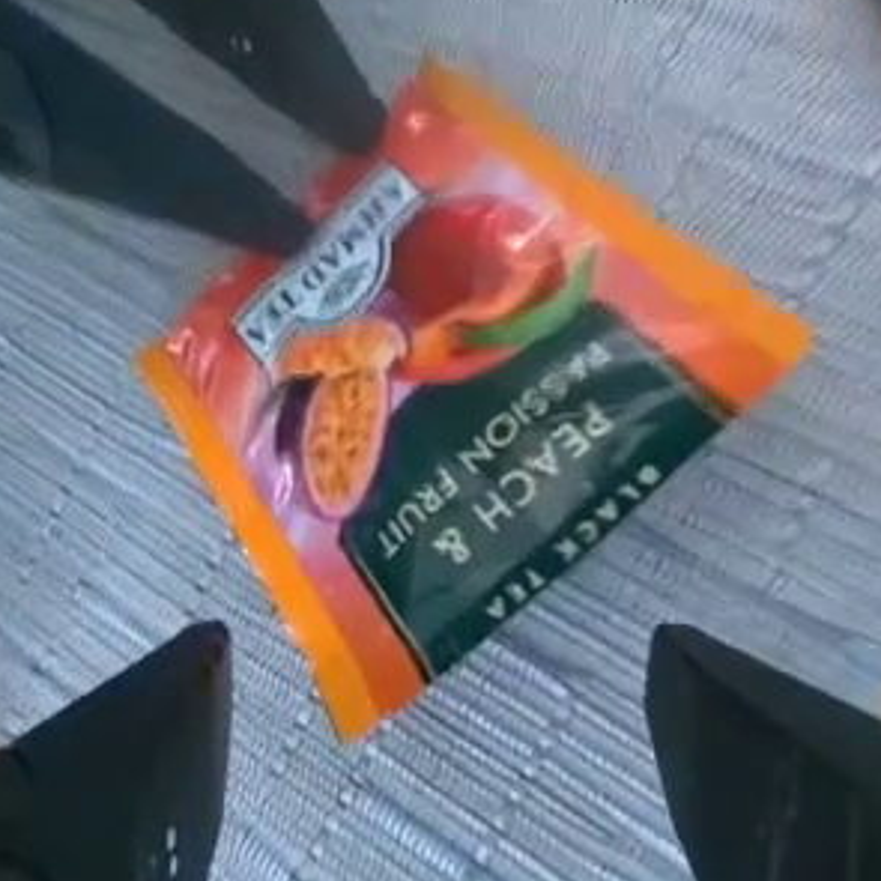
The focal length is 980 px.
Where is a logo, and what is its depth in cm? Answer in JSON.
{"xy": [330, 279], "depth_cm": 13.5}
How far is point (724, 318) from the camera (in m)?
0.115
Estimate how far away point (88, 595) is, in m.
0.154
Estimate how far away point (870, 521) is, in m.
0.109
